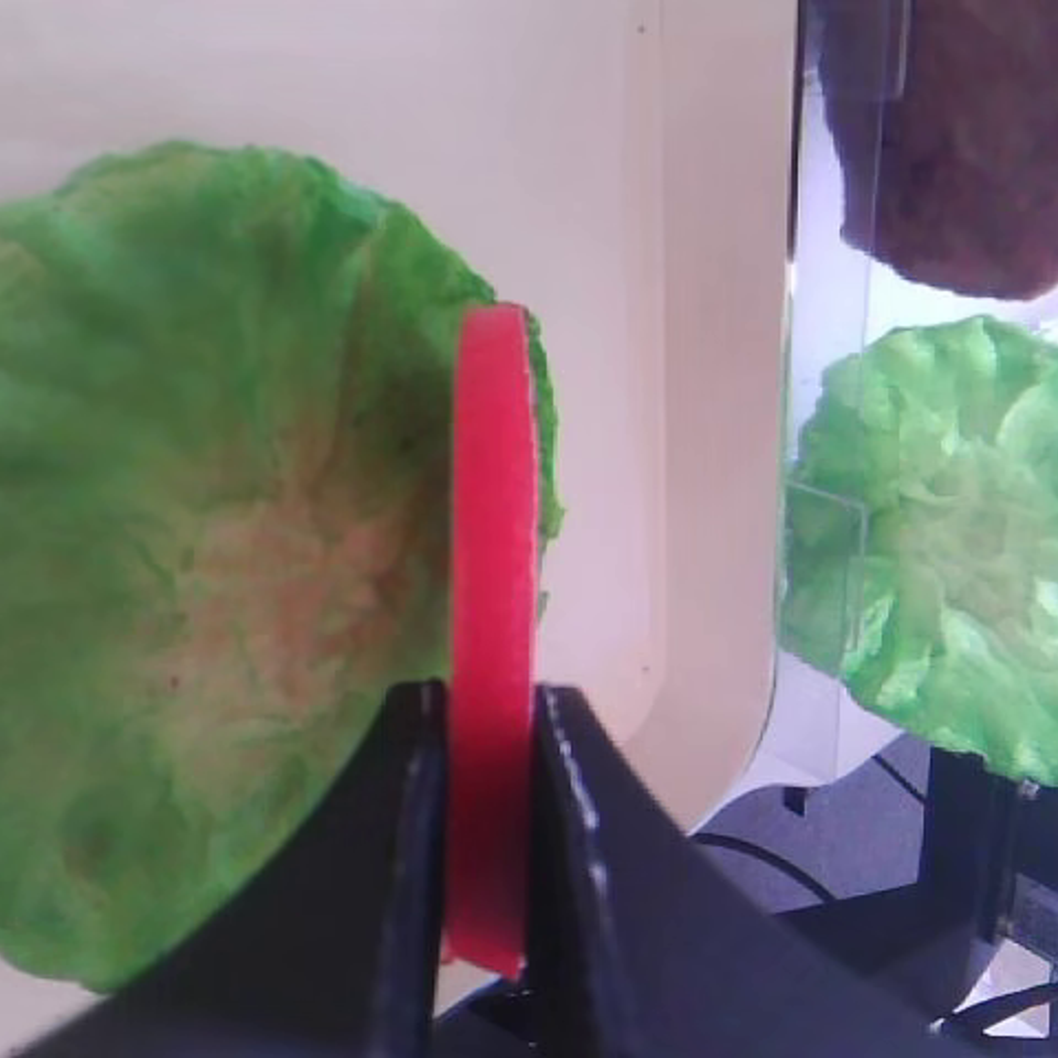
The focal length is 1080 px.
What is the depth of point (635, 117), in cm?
20.1
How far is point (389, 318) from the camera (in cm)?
15.3
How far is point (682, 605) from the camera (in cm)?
25.1
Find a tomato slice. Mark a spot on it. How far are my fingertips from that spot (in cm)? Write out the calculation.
Where the fingertips would meet: pixel (488, 729), depth ≈ 12.1 cm
Tomato slice: pixel (492, 446), depth ≈ 10.2 cm
Ahead = object depth - fingertip depth = 10.2 - 12.1 = -1.9 cm
Right of the fingertips ≈ 0.0 cm
Down from the fingertips ≈ -3.1 cm
Distance = sqrt(ahead^2 + right^2 + down^2) = sqrt((-1.9)^2 + 0.0^2 + (-3.1)^2) = 3.6 cm
